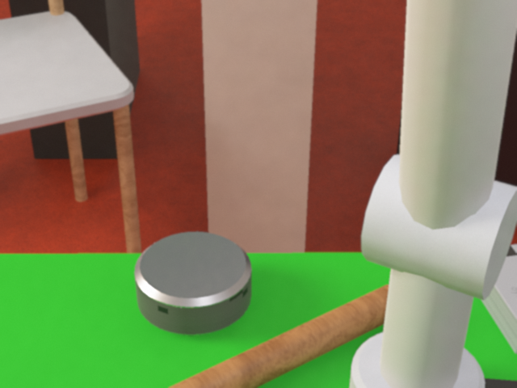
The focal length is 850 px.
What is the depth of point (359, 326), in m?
0.589
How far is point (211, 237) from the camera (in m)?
0.644
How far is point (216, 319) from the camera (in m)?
0.597
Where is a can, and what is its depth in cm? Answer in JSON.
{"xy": [193, 283], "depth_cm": 59.9}
